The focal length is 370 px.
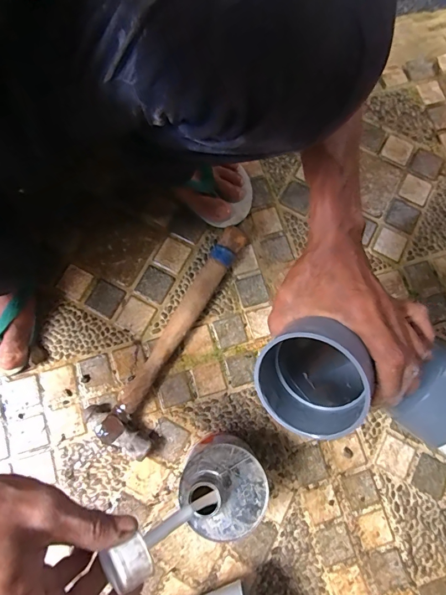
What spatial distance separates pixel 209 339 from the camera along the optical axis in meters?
0.536

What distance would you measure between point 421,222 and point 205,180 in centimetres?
34.9

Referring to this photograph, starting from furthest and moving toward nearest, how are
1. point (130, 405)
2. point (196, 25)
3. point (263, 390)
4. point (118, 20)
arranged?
point (130, 405) → point (263, 390) → point (118, 20) → point (196, 25)

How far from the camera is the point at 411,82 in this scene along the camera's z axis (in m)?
0.644

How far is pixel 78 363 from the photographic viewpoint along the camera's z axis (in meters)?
0.527

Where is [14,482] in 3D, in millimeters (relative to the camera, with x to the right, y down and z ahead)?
(-139, 124, 248)

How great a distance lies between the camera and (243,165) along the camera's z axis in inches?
23.43

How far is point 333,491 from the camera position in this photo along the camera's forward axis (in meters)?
0.499

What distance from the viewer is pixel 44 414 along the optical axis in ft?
1.680

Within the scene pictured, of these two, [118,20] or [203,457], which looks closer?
[118,20]

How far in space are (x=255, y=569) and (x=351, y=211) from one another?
1.487ft

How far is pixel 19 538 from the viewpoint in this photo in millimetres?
230

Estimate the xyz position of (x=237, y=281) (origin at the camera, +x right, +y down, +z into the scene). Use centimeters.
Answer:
(2.1, -2.4, 55.6)

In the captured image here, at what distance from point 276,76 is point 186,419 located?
44.1 centimetres

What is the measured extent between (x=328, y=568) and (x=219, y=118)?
0.541m

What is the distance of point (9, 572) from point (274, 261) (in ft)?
1.498

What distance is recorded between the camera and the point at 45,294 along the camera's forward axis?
0.540 metres

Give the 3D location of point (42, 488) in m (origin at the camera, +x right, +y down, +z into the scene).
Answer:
(-0.122, 0.129, 0.252)

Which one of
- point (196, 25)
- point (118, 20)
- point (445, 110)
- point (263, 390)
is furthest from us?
point (445, 110)

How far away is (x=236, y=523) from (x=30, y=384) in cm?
32.9

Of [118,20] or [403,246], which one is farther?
[403,246]

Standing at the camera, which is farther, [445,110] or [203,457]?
[445,110]

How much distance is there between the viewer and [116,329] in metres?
0.538
